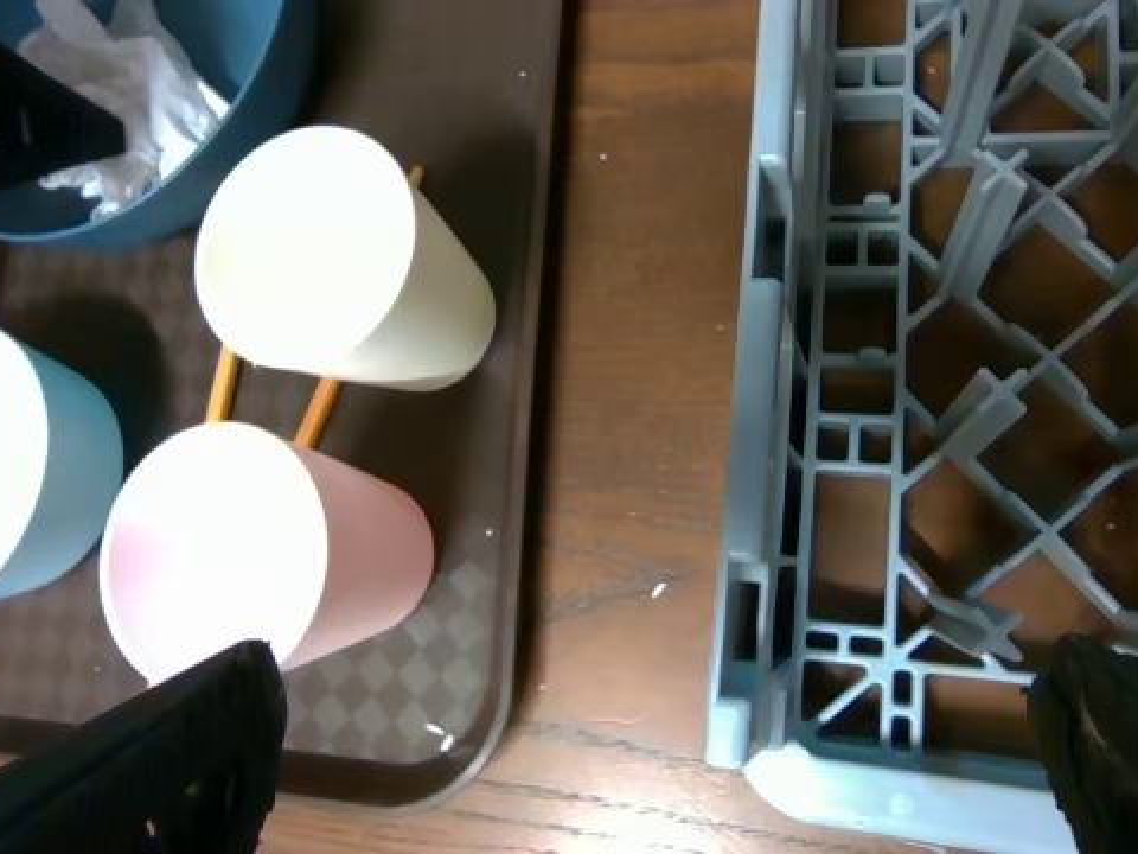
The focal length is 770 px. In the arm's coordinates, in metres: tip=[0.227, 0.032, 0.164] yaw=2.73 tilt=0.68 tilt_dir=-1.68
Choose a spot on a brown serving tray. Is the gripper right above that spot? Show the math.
Brown serving tray: at (435, 69)
Where the gripper would land: (730, 656)
Gap right in the picture ≈ -0.135 m
Gap up in the picture ≈ 0.231 m
Picture right, in the arm's axes = (cos(yaw), sin(yaw)) = (cos(2.73), sin(2.73)) = (-0.916, 0.400)
Picture up, in the arm's axes = (-sin(yaw), cos(yaw)) = (-0.400, -0.916)
Move = gap right · picture right + gap up · picture up = -0.135 · (-0.916, 0.400) + 0.231 · (-0.400, -0.916) = (0.031, -0.266) m
New position = tip + move = (0.227, 0.032) + (0.031, -0.266) = (0.258, -0.234) m
Length of the move = √(0.031² + (-0.266)²) = 0.268 m
Lined up (within 0.02 m)? 0.268 ≥ 0.02, so no
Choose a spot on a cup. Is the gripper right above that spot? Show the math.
Cup: at (340, 281)
Where the gripper would land: (730, 656)
Gap right in the picture ≈ -0.114 m
Gap up in the picture ≈ 0.102 m
Picture right, in the arm's axes = (cos(yaw), sin(yaw)) = (cos(2.73), sin(2.73)) = (-0.916, 0.400)
Picture up, in the arm's axes = (-sin(yaw), cos(yaw)) = (-0.400, -0.916)
Move = gap right · picture right + gap up · picture up = -0.114 · (-0.916, 0.400) + 0.102 · (-0.400, -0.916) = (0.064, -0.139) m
New position = tip + move = (0.227, 0.032) + (0.064, -0.139) = (0.291, -0.107) m
Length of the move = √(0.064² + (-0.139)²) = 0.153 m
Lined up (within 0.02 m)? 0.153 ≥ 0.02, so no
